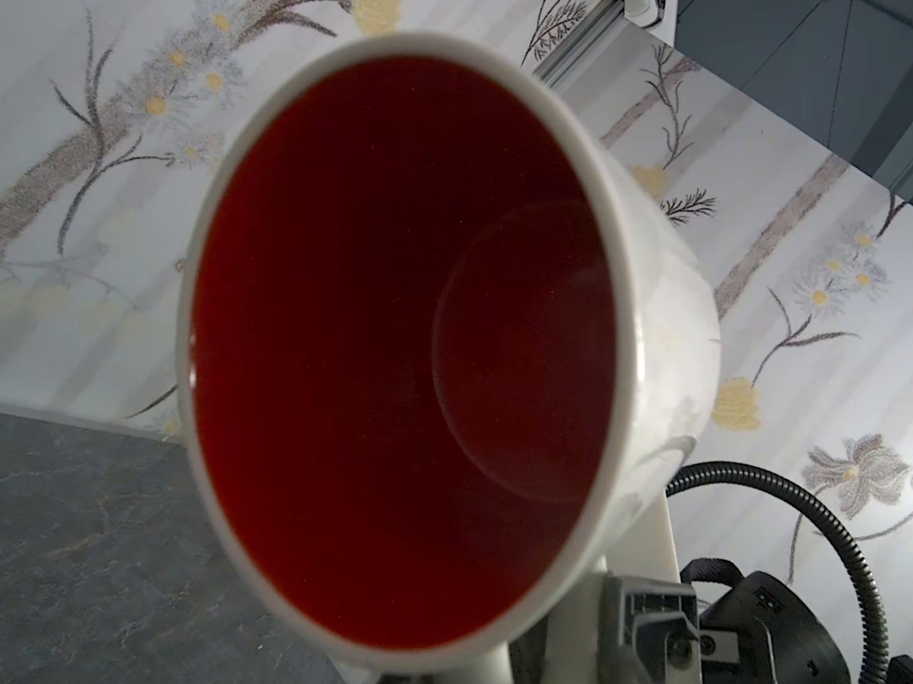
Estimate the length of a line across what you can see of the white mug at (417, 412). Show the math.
Real span ≈ 7.7 cm
Opposite edges: (329, 652), (540, 83)
Apparent span = √((540 - 329)² + (652 - 83)²) = 607 px
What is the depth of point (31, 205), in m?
0.516
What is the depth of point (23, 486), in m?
0.505
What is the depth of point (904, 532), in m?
0.679
